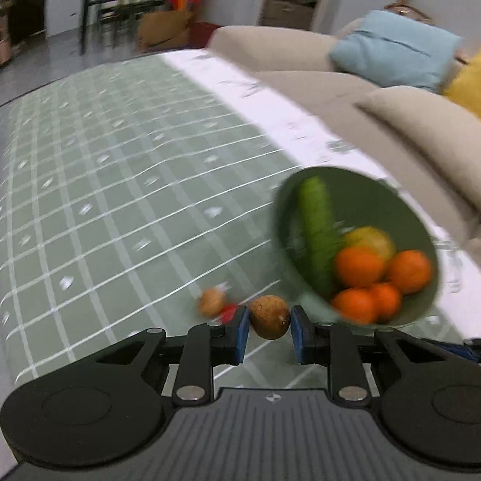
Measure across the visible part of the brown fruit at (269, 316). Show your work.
True size ≈ 2.5 cm
Edges: (265, 295), (275, 339)
Size in the image = sqrt((275 - 265)^2 + (339 - 295)^2) = 45 px
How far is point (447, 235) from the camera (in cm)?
41.9
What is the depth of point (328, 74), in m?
0.779
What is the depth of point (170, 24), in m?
1.623
